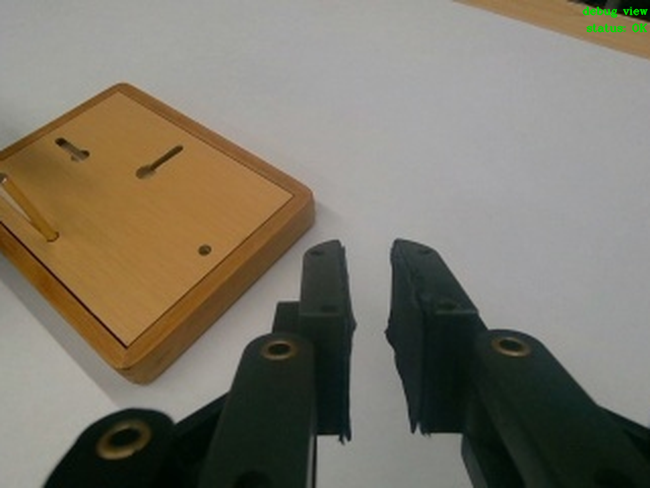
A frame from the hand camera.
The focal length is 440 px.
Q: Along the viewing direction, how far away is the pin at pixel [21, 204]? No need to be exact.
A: 8 inches
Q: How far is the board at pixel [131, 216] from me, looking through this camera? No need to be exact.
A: 9 inches
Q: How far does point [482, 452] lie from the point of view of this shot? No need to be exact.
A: 3 inches
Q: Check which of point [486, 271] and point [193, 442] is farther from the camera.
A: point [486, 271]
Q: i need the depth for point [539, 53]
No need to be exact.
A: 12 inches
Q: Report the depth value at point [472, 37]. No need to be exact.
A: 13 inches
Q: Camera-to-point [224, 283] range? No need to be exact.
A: 8 inches
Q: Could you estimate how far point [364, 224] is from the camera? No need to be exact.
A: 9 inches
